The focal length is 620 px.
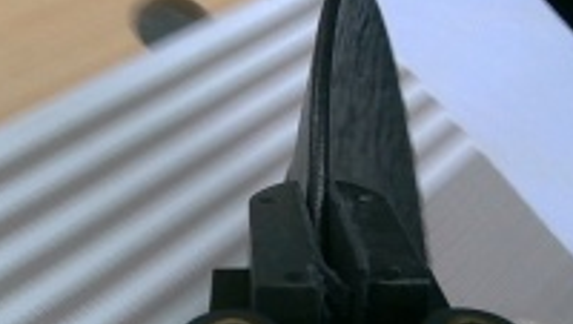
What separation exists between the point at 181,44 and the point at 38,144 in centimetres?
10.0

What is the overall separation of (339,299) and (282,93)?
0.274 metres

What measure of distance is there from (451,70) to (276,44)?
118 mm

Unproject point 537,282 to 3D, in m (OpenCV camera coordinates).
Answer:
(0.143, 0.069, 0.359)

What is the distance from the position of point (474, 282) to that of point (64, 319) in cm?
21.7

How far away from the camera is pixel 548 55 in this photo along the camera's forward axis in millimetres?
450

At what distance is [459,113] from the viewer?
1.306ft

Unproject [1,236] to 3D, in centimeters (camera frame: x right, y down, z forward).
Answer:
(-12.7, 3.3, 26.7)

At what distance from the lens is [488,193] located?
37.6 cm

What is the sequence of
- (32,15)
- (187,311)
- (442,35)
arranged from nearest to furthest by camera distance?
1. (187,311)
2. (32,15)
3. (442,35)

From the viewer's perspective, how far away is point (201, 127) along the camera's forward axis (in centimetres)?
33.0

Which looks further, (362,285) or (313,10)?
(313,10)

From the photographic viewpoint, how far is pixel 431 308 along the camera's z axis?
0.083 meters

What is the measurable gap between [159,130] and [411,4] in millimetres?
202

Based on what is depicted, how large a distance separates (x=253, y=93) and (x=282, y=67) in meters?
0.027

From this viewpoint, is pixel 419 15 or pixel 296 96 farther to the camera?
pixel 419 15

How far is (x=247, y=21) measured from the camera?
0.374m

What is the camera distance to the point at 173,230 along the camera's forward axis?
29.7 centimetres

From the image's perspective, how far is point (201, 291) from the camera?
0.943 feet

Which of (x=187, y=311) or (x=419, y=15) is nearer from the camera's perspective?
(x=187, y=311)

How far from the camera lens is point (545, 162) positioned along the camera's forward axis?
15.89 inches

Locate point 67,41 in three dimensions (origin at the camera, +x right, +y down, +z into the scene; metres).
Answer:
(-0.124, -0.067, 0.351)

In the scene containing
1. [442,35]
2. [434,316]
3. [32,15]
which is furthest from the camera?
[442,35]
